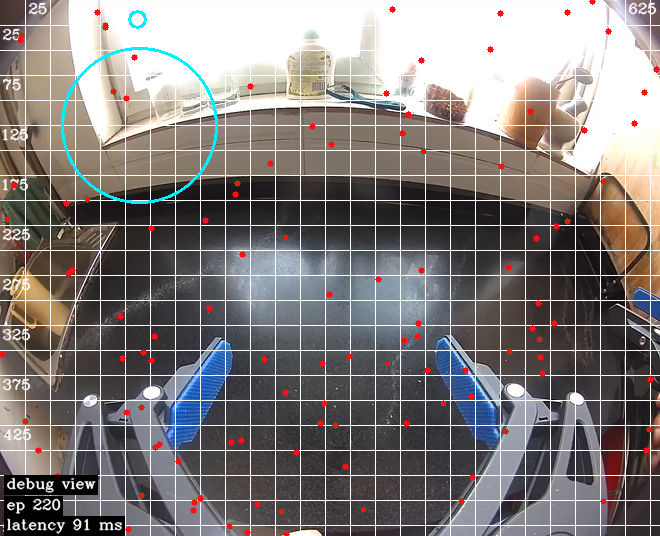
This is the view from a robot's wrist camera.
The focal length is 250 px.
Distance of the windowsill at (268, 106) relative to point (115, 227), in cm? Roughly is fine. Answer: 41 cm.
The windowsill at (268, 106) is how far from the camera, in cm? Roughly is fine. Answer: 32 cm.
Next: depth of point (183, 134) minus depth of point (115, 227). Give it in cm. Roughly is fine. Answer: -6 cm.
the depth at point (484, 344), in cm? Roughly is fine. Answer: 29 cm.
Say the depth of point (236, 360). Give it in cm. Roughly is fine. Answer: 27 cm.
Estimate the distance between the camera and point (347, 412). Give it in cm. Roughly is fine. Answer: 24 cm.
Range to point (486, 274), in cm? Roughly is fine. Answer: 35 cm.
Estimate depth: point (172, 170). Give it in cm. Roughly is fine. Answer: 39 cm.
